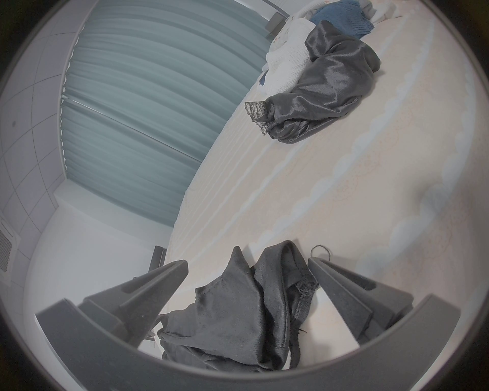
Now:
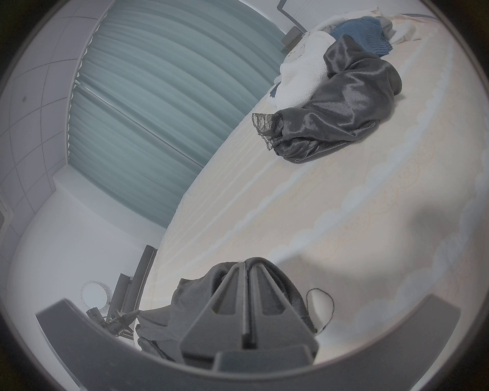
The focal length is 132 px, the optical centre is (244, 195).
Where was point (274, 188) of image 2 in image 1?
[273, 168]
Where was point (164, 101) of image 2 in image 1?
[154, 102]
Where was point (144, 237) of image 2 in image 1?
[151, 239]
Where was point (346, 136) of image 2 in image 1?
[332, 113]
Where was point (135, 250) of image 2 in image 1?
[145, 251]
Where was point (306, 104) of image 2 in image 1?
[293, 88]
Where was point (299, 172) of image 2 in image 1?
[293, 150]
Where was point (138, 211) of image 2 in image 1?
[143, 213]
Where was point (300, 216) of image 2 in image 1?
[297, 187]
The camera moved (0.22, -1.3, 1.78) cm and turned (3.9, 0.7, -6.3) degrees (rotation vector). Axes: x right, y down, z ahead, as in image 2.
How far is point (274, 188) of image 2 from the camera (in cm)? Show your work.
Match in image 1: (273, 168)
Lens distortion: small
With the camera's turn undone = (273, 168) rotated by (-3.9, -0.7, 6.3) degrees = (273, 180)
Parallax in y = 180 - 188 = -8 px, too small to triangulate
Estimated depth ≈ 18.4 cm
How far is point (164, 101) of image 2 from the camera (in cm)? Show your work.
Match in image 1: (154, 102)
Lens distortion: too large to triangulate
Estimated depth ≈ 106.1 cm
